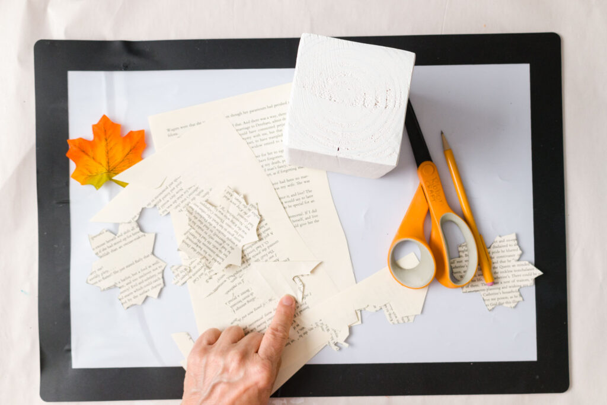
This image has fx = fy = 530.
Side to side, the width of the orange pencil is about 0.007 m.
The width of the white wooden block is 0.088 m.
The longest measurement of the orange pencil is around 0.147 m.
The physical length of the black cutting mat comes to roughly 0.486 m.
